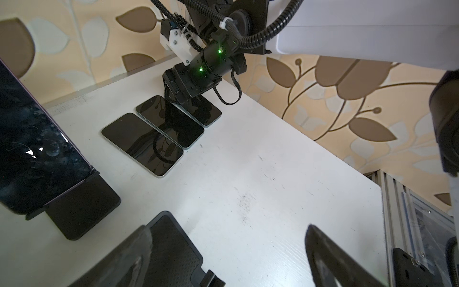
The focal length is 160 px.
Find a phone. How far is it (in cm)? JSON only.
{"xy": [129, 133], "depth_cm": 31.6}
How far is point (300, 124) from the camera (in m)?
0.544
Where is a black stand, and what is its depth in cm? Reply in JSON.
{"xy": [77, 210], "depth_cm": 22.9}
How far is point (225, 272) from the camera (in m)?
0.242
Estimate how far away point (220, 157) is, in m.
0.353
